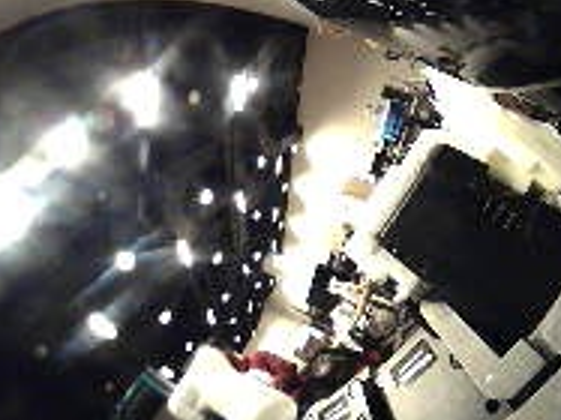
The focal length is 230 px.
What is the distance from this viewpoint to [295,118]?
6.110 m

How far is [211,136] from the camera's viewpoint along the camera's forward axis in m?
4.165

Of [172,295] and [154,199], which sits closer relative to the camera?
[154,199]

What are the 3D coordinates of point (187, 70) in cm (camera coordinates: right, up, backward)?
(-151.4, 223.3, -320.0)

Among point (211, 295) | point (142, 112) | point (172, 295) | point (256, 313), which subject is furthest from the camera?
point (256, 313)

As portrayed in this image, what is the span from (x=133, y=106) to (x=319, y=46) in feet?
14.596

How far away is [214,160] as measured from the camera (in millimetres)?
4463

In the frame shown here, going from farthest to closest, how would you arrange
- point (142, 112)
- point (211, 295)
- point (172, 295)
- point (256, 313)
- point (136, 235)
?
1. point (256, 313)
2. point (211, 295)
3. point (172, 295)
4. point (136, 235)
5. point (142, 112)

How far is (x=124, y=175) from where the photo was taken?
301.7cm

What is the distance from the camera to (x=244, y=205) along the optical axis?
5589mm

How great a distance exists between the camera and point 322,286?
227.6cm

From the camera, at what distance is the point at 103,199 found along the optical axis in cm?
282.1

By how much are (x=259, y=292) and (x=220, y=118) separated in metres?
5.666

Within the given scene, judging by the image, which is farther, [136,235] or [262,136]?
[262,136]

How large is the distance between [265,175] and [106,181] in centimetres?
380.6

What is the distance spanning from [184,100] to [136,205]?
6.067ft

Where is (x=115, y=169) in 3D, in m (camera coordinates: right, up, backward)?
(-2.378, 0.608, -2.863)

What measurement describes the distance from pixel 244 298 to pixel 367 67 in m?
7.156

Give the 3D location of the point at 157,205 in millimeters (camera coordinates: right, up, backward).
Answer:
(-2129, 99, -3702)

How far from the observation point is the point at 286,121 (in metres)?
5.828

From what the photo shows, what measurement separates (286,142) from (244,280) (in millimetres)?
4181

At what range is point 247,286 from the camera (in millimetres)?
6843
